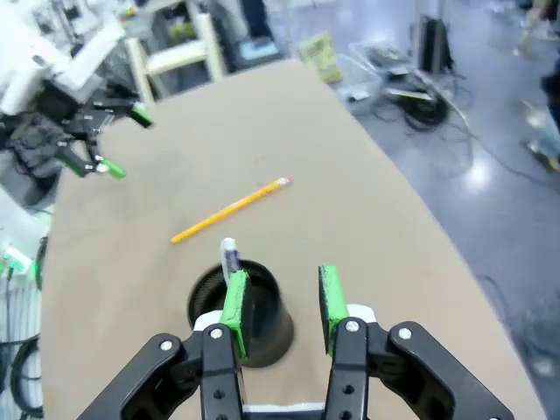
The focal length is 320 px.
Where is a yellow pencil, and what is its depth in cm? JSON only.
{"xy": [281, 183], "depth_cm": 44.9}
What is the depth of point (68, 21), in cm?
166.7
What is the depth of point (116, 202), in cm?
48.8
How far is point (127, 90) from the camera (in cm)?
38.2
